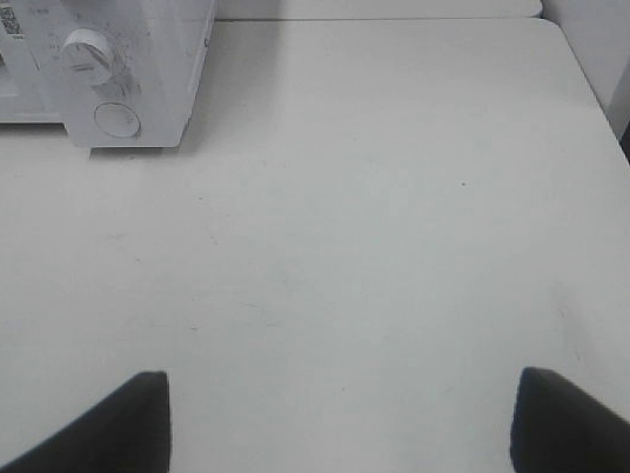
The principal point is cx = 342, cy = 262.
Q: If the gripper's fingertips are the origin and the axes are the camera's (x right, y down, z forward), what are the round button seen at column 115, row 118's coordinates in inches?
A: (-7.4, -5.8, 14.5)
